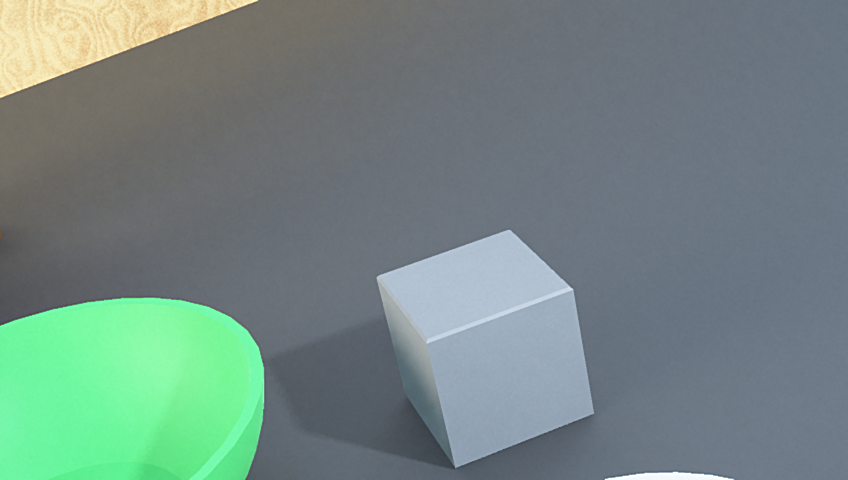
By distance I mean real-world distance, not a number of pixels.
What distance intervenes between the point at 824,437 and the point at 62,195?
342 mm

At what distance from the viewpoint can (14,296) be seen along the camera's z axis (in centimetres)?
46.8

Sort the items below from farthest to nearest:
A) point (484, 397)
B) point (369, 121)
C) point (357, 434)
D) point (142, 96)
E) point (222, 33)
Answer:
point (222, 33)
point (142, 96)
point (369, 121)
point (357, 434)
point (484, 397)

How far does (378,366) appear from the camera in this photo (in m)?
0.380

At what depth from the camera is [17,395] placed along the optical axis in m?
0.362

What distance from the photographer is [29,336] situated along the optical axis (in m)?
0.362

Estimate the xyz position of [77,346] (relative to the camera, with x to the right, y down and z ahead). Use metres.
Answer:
(-0.096, 0.030, 0.364)

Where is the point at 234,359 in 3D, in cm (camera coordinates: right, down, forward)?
(-4.9, 3.1, 33.6)

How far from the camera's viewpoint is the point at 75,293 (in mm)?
460

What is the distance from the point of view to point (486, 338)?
0.318 m

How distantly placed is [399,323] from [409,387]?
25 mm

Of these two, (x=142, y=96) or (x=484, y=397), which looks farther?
(x=142, y=96)

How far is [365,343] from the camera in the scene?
39.3cm

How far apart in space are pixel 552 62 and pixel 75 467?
0.960ft

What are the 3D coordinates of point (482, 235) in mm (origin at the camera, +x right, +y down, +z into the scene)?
(20, -2, 439)

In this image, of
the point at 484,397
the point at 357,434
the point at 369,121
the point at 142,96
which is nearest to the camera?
the point at 484,397

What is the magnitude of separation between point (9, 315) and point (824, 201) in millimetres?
277

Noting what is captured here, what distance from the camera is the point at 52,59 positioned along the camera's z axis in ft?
2.496

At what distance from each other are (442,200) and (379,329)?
84mm

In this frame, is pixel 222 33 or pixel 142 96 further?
pixel 222 33

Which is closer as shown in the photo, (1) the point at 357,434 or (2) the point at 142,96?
(1) the point at 357,434

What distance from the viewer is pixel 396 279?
1.122 feet
